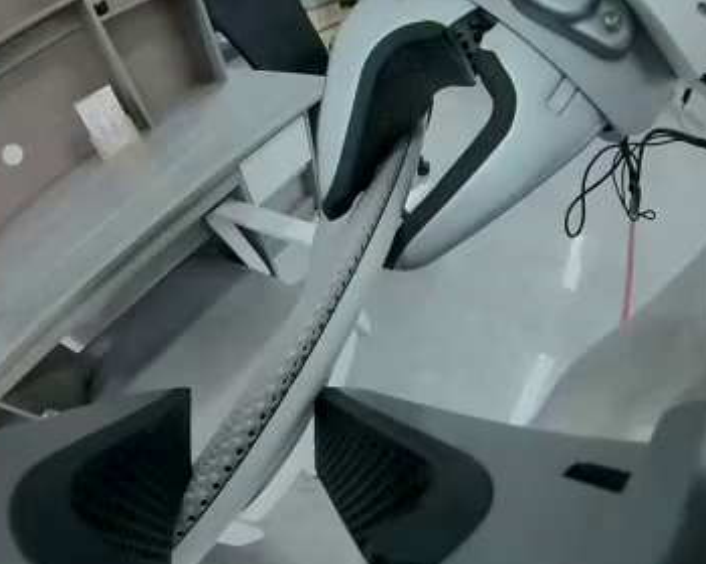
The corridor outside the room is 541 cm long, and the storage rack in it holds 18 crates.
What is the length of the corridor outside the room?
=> 541 cm
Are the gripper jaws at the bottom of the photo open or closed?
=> Open, with a gap between them
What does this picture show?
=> A gripper with black ribbed pads is around the edge of a pale, curved, perforated chair back, with a second gripper-like device above it and a grey desk to the left.
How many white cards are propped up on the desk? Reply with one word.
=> One
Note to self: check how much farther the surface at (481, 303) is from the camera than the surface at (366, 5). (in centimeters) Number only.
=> 99.7
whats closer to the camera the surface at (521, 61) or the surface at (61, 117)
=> surface at (521, 61)
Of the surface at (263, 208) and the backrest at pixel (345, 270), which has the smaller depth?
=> backrest at pixel (345, 270)
